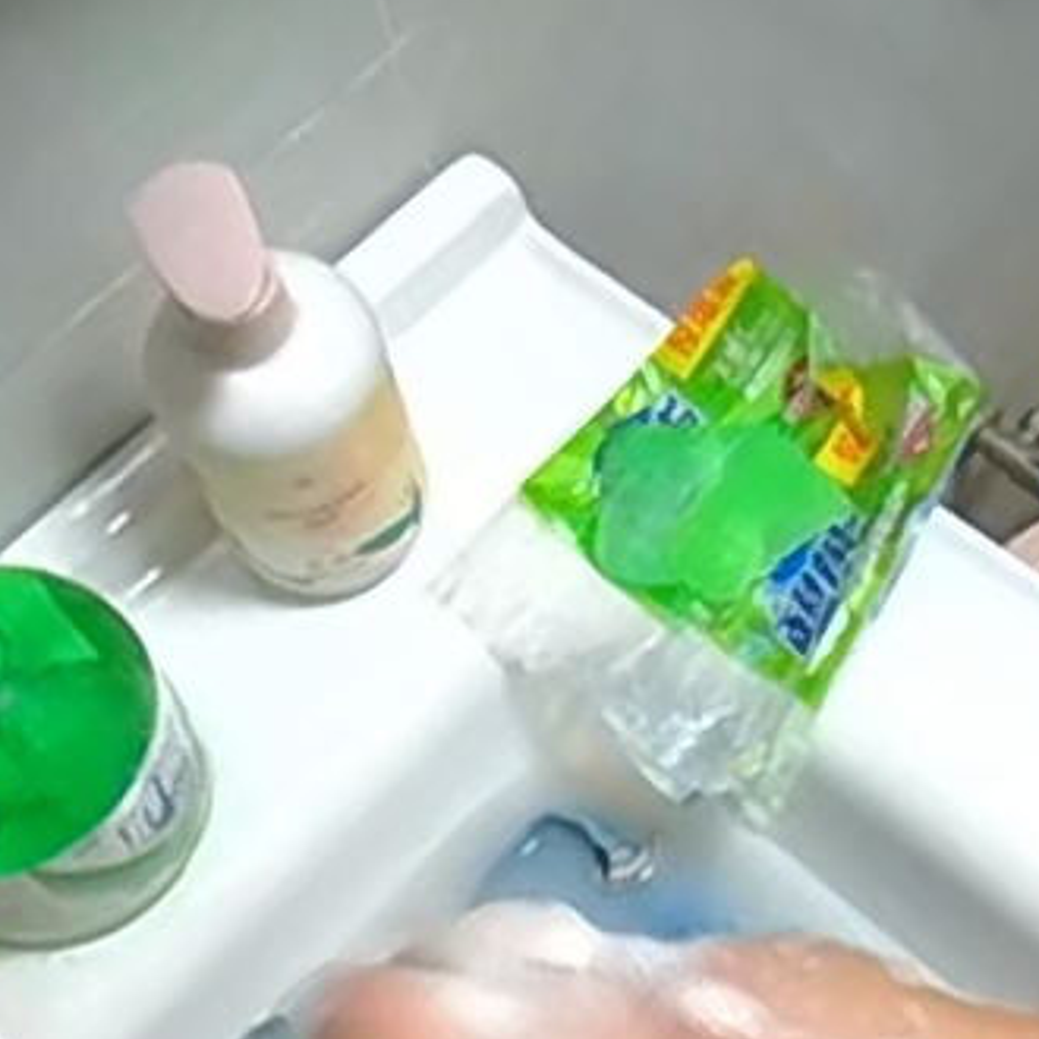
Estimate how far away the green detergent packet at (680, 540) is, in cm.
56.0
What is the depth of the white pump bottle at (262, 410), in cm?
50.8
